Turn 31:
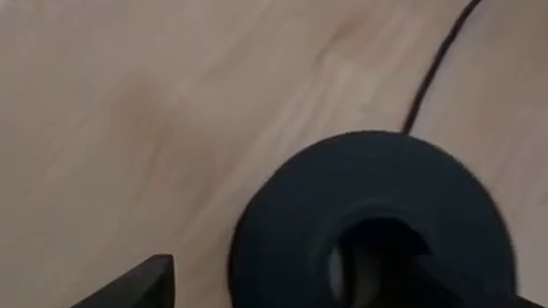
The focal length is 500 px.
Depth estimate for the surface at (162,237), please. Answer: 142 millimeters.
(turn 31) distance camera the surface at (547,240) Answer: 161 millimeters.
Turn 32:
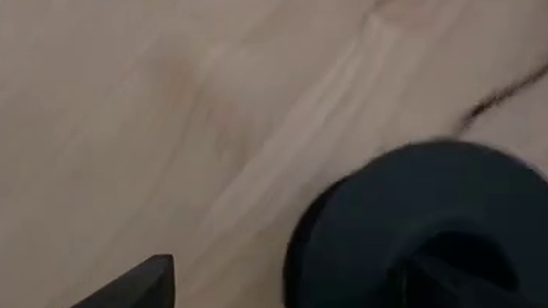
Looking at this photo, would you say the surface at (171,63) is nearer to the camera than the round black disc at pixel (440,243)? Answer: No.
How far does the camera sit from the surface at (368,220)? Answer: 108 millimeters.
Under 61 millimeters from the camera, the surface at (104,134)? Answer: No.
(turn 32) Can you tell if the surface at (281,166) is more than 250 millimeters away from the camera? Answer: No.
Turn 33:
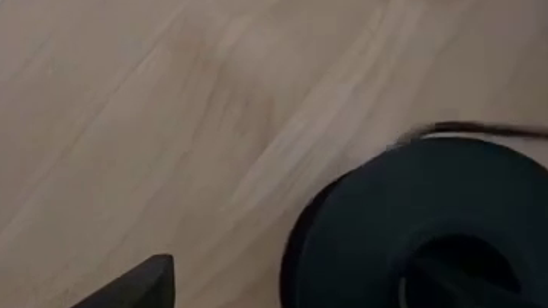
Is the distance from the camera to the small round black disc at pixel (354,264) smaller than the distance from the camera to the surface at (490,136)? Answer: Yes.
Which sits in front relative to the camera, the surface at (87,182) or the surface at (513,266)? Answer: The surface at (513,266).
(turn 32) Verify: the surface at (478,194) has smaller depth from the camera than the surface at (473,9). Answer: Yes.
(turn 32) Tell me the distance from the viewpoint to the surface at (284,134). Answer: 146 millimeters.
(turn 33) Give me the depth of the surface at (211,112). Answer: 141 millimeters.
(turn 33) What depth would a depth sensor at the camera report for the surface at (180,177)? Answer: 137 millimeters.
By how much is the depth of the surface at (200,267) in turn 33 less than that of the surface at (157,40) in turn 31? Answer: 22 millimeters.
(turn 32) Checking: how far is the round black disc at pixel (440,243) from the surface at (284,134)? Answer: 56 millimeters.
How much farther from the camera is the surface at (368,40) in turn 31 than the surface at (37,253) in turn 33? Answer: 37 millimeters.
